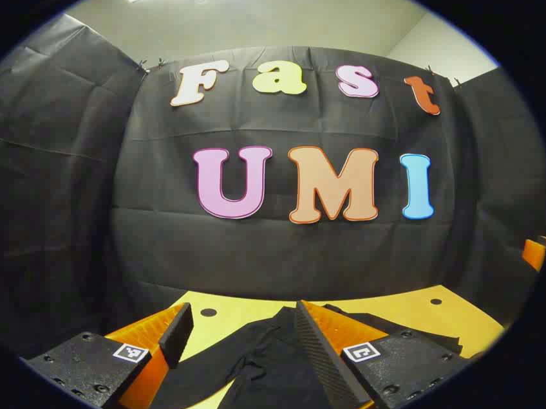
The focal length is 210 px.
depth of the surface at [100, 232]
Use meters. 0.660 m.
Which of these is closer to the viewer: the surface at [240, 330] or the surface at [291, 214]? The surface at [240, 330].
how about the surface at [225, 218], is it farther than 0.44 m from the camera Yep.
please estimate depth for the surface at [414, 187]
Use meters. 0.675 m.
